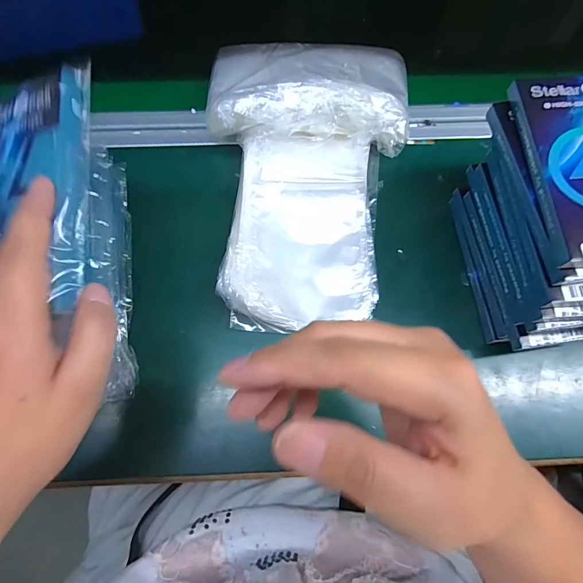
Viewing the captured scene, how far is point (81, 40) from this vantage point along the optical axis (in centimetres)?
37.2

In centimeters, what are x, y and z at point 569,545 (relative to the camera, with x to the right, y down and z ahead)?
(13.3, 12.1, 17.9)

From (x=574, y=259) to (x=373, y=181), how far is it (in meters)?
0.187

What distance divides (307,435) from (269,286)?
0.183 metres

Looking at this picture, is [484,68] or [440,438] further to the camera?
[484,68]

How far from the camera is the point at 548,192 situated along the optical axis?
0.226 m

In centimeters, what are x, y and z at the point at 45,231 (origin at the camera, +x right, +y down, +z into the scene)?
(-12.0, -2.9, 18.2)

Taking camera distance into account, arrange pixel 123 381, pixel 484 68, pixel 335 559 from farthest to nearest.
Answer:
pixel 484 68
pixel 123 381
pixel 335 559

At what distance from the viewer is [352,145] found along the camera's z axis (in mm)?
346

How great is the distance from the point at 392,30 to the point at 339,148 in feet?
1.436

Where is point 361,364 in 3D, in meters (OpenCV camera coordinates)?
(0.024, 0.025, 0.127)

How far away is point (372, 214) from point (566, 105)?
154mm

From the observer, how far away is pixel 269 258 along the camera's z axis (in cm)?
31.7

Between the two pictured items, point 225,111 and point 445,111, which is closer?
point 225,111

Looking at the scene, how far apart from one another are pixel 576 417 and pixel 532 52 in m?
0.702

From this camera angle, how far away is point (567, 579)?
17.3 centimetres

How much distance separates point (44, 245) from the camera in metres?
0.179

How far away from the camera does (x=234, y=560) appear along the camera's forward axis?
25.8 centimetres

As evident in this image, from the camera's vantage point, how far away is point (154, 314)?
1.041 ft

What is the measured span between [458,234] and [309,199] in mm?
138

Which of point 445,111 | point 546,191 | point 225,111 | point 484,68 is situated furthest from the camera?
point 484,68

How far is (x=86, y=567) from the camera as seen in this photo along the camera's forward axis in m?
0.317

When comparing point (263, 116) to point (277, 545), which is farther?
point (263, 116)
